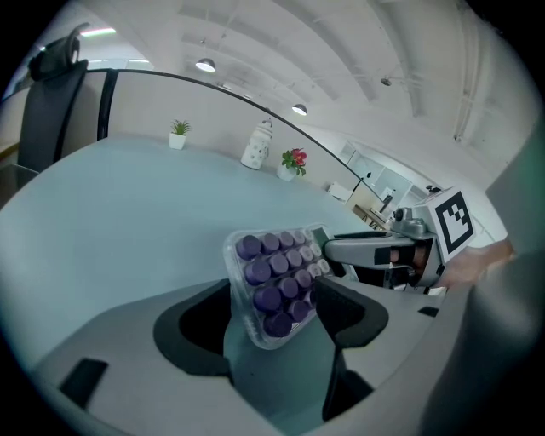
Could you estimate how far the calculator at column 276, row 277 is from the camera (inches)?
4.2
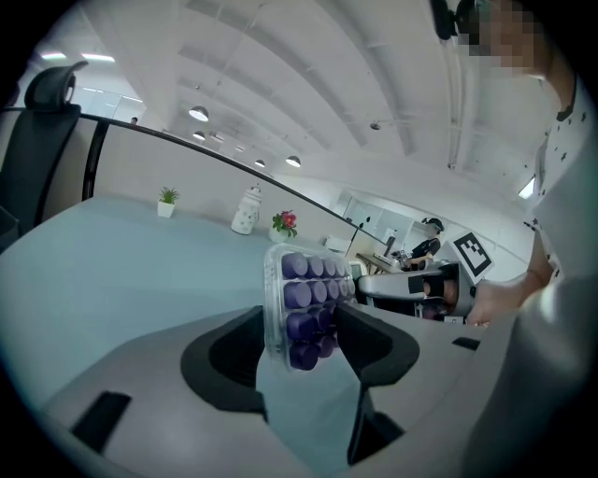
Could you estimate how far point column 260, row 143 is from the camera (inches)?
193.0
